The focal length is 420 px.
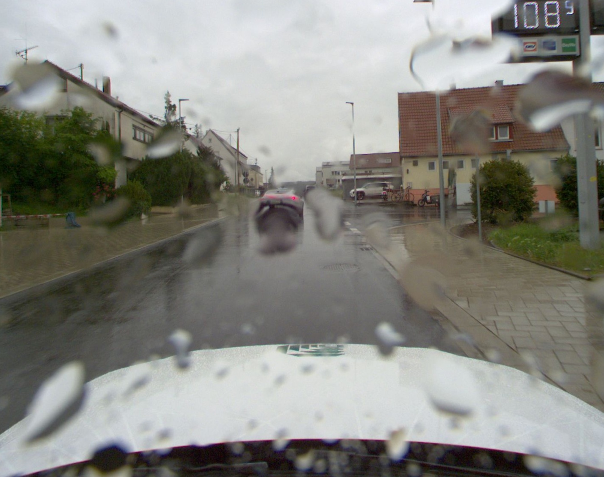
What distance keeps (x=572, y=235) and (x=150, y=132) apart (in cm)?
3031

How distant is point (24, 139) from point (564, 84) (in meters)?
37.8

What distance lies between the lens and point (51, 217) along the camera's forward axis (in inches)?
805

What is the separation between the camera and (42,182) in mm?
21994

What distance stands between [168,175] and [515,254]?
2373cm

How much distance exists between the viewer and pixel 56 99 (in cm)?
2551

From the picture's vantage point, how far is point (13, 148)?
1904cm

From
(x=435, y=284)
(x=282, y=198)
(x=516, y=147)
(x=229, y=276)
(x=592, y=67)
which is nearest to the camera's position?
(x=435, y=284)

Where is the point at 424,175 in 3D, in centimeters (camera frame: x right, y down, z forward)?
(950, -487, 3184)

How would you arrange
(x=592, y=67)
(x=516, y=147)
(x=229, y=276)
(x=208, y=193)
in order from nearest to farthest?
(x=229, y=276), (x=592, y=67), (x=516, y=147), (x=208, y=193)

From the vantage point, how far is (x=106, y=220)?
68.3ft

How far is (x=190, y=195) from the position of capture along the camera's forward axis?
1213 inches

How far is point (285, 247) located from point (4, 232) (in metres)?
13.0

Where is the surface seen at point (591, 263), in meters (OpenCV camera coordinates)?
(4.66, 0.38, 6.76)

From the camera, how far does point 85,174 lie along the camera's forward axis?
22.6m

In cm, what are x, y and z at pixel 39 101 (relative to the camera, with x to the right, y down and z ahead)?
(-1662, -856, 2546)

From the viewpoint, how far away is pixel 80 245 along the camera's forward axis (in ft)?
72.2

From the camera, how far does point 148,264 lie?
27.5m

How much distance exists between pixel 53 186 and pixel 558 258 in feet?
77.2

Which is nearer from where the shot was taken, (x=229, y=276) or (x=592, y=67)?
(x=229, y=276)

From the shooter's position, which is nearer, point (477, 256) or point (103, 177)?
point (477, 256)

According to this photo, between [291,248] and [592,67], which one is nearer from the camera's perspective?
[592,67]

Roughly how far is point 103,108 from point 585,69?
2590 cm
